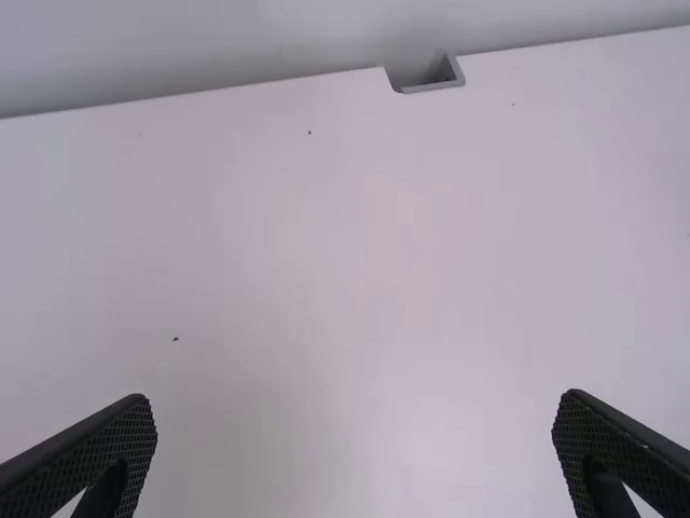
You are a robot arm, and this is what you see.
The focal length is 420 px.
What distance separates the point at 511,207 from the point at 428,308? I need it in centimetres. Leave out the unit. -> 10.8
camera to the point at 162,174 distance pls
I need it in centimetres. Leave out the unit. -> 28.9
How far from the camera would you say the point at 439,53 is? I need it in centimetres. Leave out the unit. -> 38.3
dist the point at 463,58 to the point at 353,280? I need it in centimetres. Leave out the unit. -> 22.9
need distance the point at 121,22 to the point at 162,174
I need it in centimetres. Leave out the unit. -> 10.0
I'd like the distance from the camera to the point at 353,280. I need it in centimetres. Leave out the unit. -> 28.4
